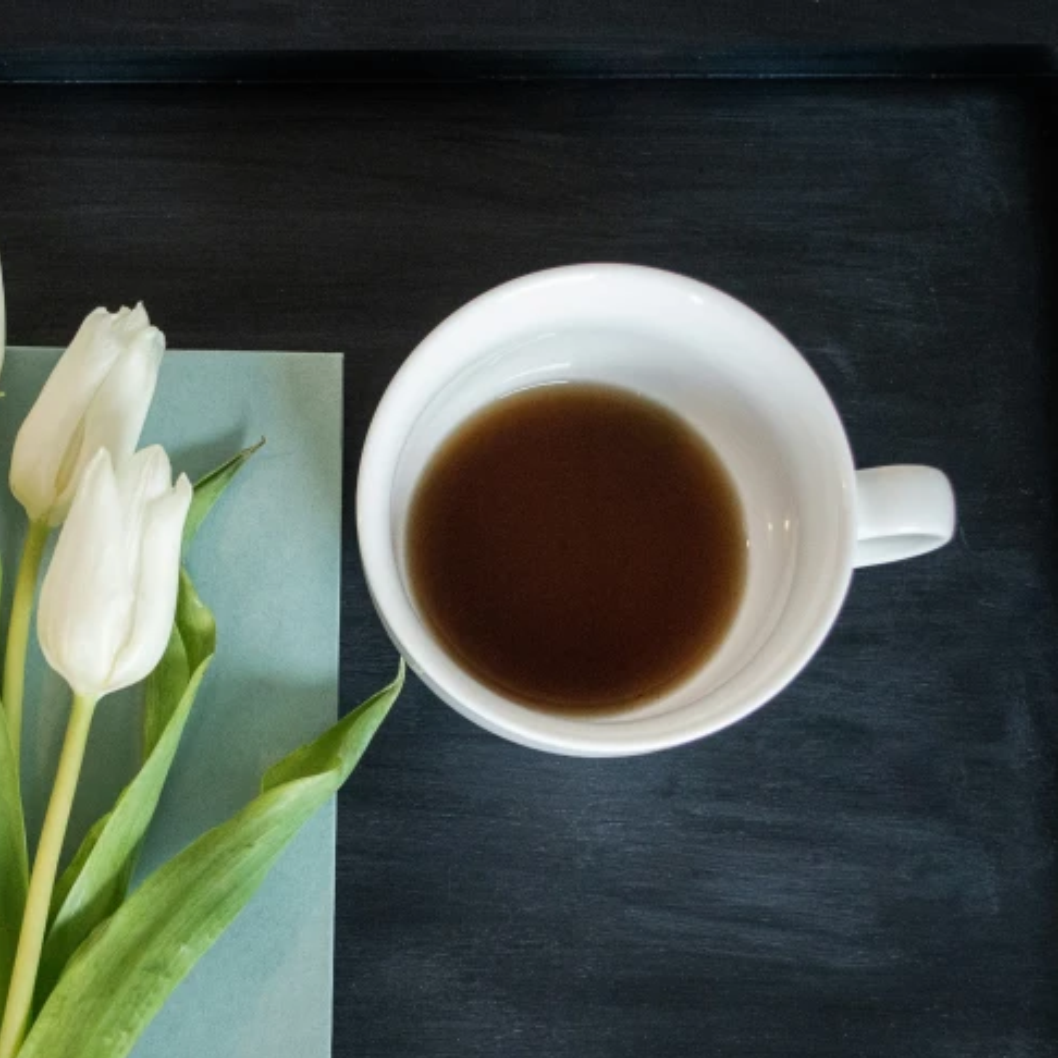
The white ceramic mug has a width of 11.7 cm.
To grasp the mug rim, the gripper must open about 11.2 cm.
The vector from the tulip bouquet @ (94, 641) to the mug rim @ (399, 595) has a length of 7.2 cm.
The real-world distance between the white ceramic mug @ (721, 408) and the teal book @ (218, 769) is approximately 15.8 cm.
